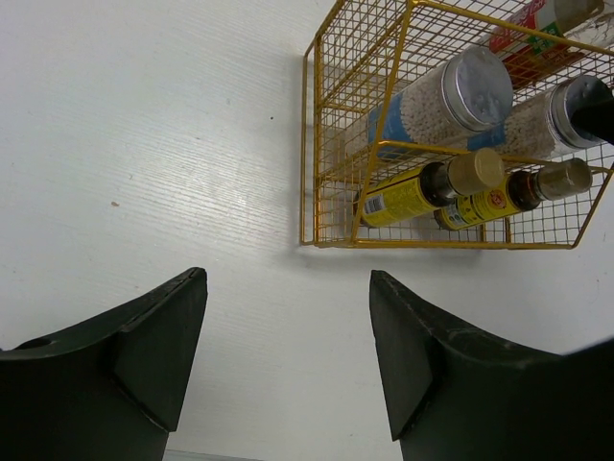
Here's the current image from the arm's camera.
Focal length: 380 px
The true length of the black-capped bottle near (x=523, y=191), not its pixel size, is 14.9 cm.
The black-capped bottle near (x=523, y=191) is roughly 3.5 cm across.
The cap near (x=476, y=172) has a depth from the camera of 25.3 cm.
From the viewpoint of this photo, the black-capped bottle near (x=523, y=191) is 31.8 cm away.
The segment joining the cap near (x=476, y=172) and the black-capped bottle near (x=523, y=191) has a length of 9.7 cm.
